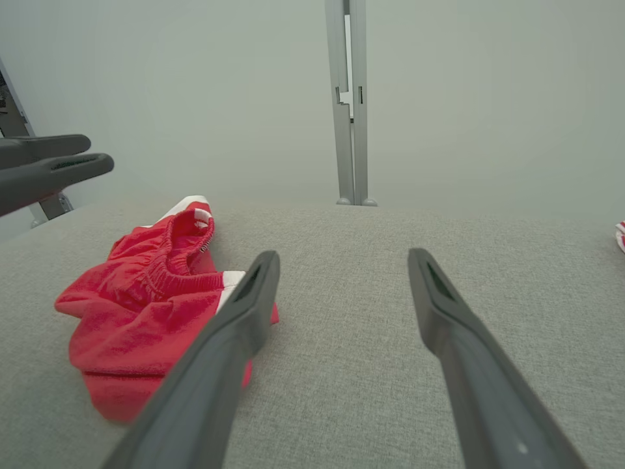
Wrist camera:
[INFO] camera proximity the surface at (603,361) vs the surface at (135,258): The surface at (603,361).
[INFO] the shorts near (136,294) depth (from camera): 248 mm.
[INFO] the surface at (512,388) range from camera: 59 mm.
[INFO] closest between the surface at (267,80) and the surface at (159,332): The surface at (159,332).
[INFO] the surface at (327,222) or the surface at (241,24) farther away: The surface at (241,24).
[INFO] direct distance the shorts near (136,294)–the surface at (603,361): 341 mm.
